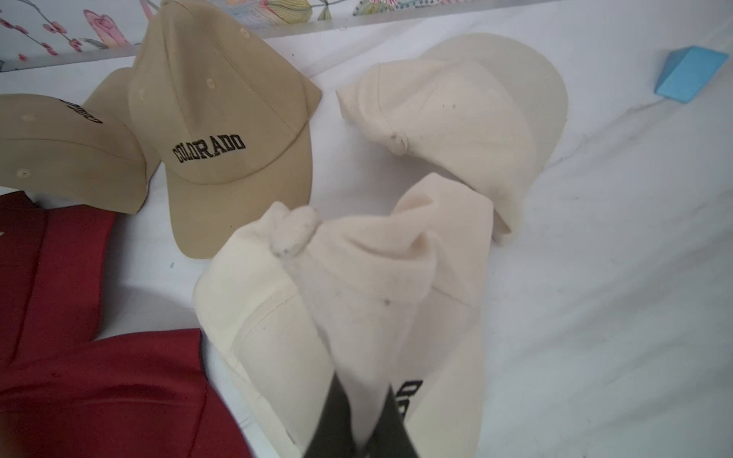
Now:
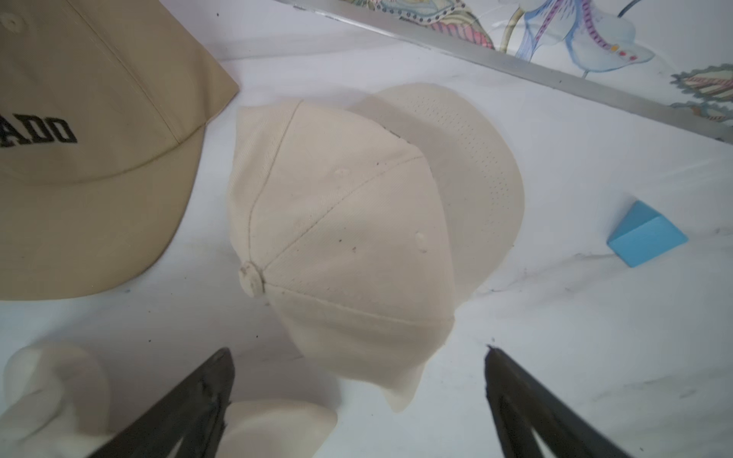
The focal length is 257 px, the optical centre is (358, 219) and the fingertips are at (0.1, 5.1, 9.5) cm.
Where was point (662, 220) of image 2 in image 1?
[696, 50]
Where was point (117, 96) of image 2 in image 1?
[260, 113]
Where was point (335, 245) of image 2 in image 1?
[441, 108]
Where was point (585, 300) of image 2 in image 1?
[650, 140]
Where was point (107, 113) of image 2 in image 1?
[257, 125]
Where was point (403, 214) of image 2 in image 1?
[477, 81]
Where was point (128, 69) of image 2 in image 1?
[264, 95]
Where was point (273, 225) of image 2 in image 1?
[399, 113]
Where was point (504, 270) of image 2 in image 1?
[566, 140]
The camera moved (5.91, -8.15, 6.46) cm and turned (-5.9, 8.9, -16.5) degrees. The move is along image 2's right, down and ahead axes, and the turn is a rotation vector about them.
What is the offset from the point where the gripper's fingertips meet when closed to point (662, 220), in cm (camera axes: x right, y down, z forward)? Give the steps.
Same point in image 1: (696, 50)
Lens distortion: small, but non-square pixels can throw off triangulation
Depth: about 20.4 cm
Right of the camera: about 24.3 cm
Down from the camera: about 0.1 cm
From the fingertips = (right, down, depth) - fingertips = (24.3, 0.1, 20.4) - (0.1, 5.1, 9.5) = (24.2, -5.0, 10.9) cm
Between the fingers? no
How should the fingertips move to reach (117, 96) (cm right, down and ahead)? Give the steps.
Same point in image 1: (260, 113)
Lens distortion: small
Corrected for the turn = (260, 113) rotated by (5.9, -8.9, 16.5) degrees = (248, 39)
Parallax in x = 248 - 117 = 131 px
Pixels from centre = 248 - 358 = -110 px
Depth = (focal length * move right - pixels from centre * move ahead) / parallax = (257 * 5.91 - (-110) * 6.46) / 131 = (1518.87 - (-710.6)) / 131 = 2229.47 / 131 = 17.0 cm
Right of the camera: about -16.0 cm
Down from the camera: about -7.6 cm
From the fingertips = (right, down, depth) - fingertips = (-16.0, -7.6, 17.0) - (0.1, 5.1, 9.5) = (-16.1, -12.7, 7.5) cm
Between the fingers? no
